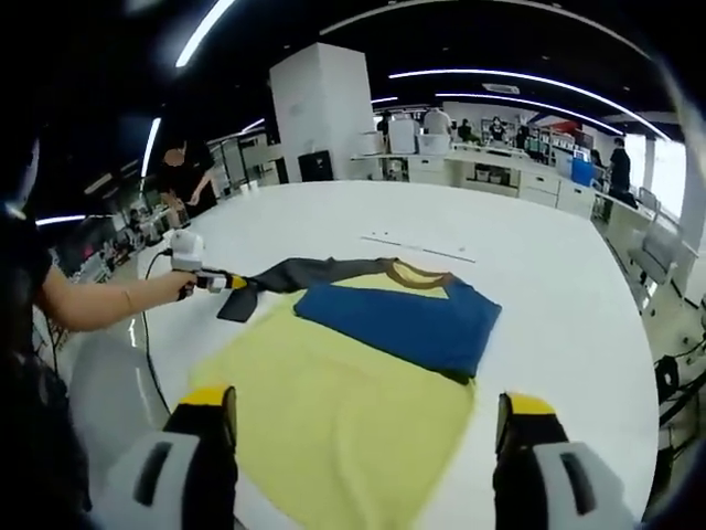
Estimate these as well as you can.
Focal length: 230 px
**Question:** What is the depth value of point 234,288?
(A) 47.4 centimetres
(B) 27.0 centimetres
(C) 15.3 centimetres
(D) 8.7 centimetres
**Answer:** A

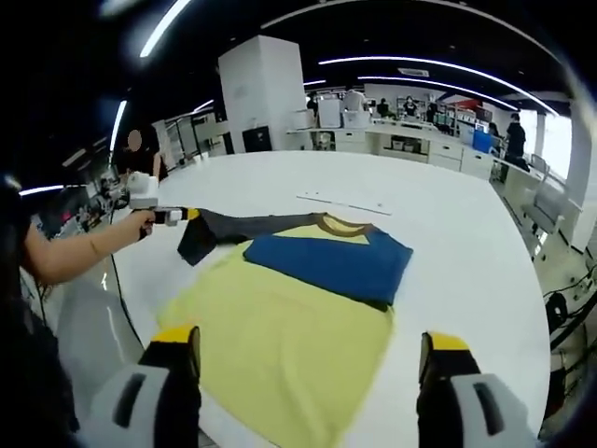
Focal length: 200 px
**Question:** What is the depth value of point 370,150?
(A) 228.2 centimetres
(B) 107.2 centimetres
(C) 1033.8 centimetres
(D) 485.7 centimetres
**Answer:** A

